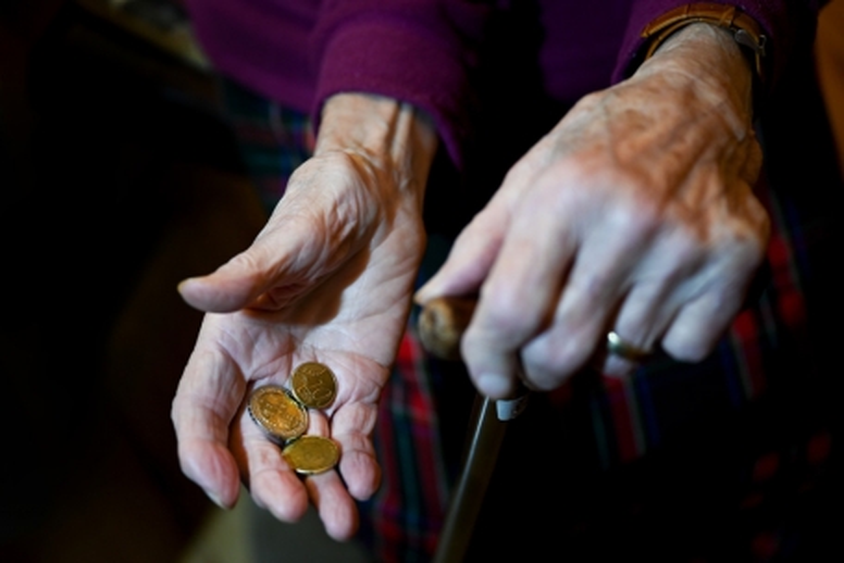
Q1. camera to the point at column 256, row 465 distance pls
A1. around 18.1 in

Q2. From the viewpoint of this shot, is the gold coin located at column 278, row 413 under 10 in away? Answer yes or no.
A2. no

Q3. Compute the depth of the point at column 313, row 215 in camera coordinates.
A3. around 18.9 in

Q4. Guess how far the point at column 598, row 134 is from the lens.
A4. around 15.7 in

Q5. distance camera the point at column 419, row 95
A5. around 20.7 in

